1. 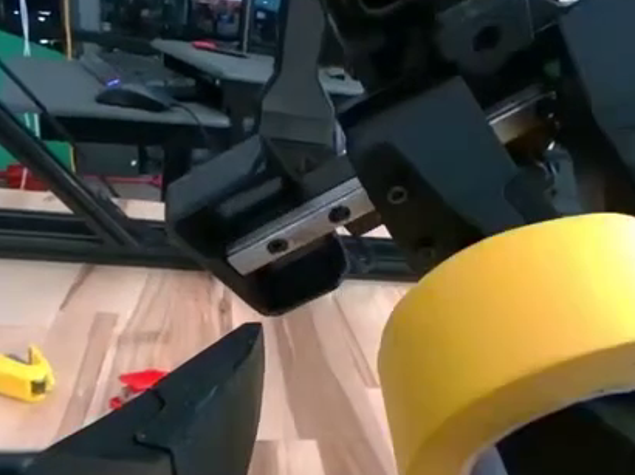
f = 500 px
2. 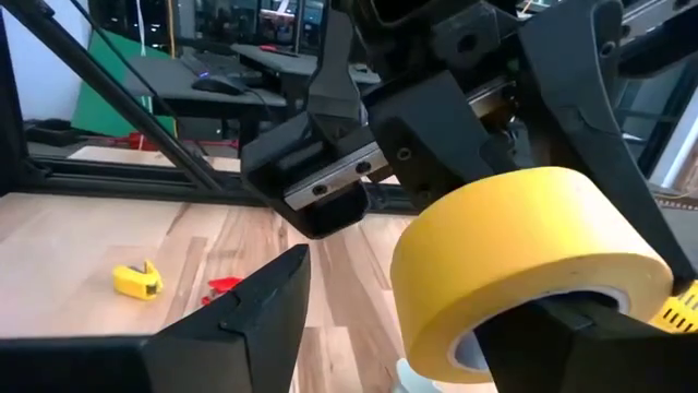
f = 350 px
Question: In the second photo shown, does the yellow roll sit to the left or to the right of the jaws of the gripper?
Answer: right

